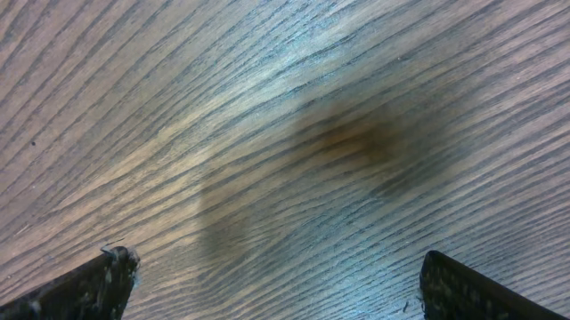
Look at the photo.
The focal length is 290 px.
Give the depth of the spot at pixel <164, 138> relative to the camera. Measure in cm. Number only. 14.3
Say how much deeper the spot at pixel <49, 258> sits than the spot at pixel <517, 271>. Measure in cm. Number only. 4.6
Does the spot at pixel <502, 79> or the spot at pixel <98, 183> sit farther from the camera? spot at pixel <98, 183>
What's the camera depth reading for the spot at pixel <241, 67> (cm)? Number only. 12.9
